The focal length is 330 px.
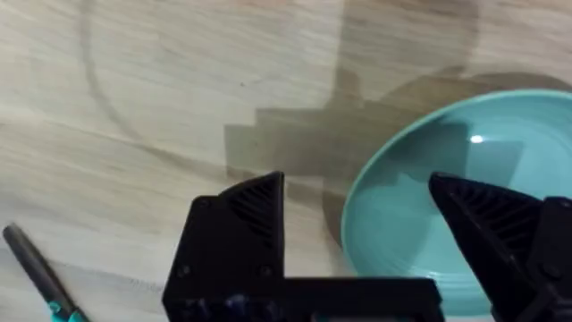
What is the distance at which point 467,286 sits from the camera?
247 mm

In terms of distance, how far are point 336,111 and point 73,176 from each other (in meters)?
0.19

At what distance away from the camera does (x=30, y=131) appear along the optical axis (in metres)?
0.22

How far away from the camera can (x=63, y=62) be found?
0.20 meters

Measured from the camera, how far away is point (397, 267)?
24.5 centimetres

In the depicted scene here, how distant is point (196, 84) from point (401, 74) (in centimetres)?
12.1

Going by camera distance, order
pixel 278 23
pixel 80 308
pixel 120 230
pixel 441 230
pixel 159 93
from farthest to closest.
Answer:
pixel 80 308, pixel 120 230, pixel 441 230, pixel 159 93, pixel 278 23

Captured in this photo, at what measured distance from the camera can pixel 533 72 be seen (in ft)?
0.59

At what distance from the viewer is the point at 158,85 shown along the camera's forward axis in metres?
0.20

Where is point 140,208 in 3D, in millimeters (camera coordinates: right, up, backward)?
(-108, -34, -246)

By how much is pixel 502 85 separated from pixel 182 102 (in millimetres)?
188

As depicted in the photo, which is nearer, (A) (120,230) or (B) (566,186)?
(B) (566,186)

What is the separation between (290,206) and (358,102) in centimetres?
8.7

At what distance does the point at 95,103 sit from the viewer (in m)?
0.21

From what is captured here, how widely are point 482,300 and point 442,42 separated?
0.636 ft

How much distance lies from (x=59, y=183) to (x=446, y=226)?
28.1 centimetres

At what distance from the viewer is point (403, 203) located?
0.22 m

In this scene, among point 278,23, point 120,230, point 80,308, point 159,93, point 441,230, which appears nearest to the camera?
point 278,23

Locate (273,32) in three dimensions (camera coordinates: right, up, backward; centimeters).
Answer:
(-0.5, 7.3, -18.0)

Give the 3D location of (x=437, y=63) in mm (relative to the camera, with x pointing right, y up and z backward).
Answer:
(85, 56, -180)

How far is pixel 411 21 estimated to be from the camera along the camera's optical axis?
172 mm

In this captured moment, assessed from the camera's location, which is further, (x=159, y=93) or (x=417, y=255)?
(x=417, y=255)
